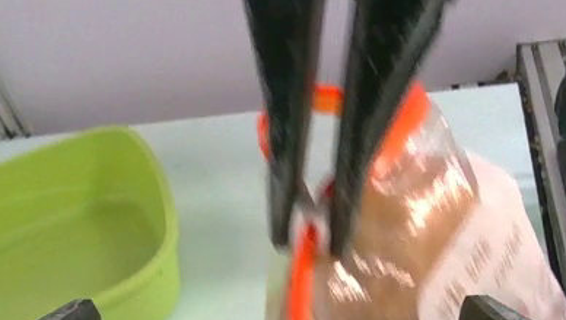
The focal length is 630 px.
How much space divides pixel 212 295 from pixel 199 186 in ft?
0.565

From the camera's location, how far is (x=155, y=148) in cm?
77.4

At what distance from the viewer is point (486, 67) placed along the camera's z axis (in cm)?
78.9

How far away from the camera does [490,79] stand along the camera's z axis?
79.6 cm

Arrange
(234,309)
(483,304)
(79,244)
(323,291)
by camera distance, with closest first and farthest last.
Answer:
(483,304), (323,291), (234,309), (79,244)

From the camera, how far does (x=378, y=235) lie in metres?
0.177

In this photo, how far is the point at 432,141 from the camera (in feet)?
0.648

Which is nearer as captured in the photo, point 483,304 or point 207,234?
point 483,304

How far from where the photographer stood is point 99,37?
2.810 feet

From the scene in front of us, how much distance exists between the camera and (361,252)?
0.174 meters

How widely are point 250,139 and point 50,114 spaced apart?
37.8 cm

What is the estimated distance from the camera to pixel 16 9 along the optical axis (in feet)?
2.798

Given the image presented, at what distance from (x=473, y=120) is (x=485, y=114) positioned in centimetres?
1.4

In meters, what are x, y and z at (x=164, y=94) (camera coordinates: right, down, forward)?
(-0.166, -0.089, 0.893)

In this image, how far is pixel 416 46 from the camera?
14.2 cm

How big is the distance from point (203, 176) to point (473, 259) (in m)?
0.533

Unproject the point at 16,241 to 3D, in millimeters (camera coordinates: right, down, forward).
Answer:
(-286, 88, 667)

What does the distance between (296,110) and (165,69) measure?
748mm

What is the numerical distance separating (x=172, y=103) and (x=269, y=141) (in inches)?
30.16

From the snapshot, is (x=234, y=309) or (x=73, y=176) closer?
(x=234, y=309)

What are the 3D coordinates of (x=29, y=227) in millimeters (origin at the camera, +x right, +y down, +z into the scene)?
(-274, 73, 675)

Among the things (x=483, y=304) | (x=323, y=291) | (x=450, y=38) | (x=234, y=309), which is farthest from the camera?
(x=450, y=38)

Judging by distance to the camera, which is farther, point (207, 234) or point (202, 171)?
point (202, 171)
